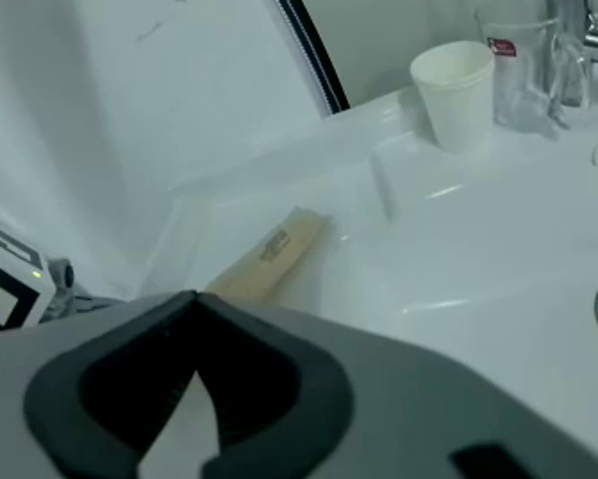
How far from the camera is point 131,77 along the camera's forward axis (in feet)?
0.808

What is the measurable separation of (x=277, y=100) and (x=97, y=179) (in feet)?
1.174

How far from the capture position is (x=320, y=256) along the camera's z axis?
259 millimetres

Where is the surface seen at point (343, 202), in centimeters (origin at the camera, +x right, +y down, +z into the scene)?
(4.5, -3.5, 27.8)

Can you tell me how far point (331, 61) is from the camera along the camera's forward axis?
354mm

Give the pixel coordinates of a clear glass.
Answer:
[514,75]

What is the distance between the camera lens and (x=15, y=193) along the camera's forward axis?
361 millimetres

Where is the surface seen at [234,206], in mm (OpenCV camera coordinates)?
(-81, -41, 340)

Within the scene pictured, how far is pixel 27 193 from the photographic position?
1.243 ft

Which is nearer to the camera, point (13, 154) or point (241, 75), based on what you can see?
point (241, 75)

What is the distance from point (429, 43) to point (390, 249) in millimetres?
314

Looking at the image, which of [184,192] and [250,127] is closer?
[250,127]

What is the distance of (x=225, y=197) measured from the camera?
0.343m

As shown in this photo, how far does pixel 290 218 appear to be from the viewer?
0.286 m

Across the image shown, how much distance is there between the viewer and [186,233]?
32.7 cm

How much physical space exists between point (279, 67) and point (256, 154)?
4.14 inches

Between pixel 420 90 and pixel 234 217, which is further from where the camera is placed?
pixel 234 217

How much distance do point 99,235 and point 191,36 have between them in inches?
18.77
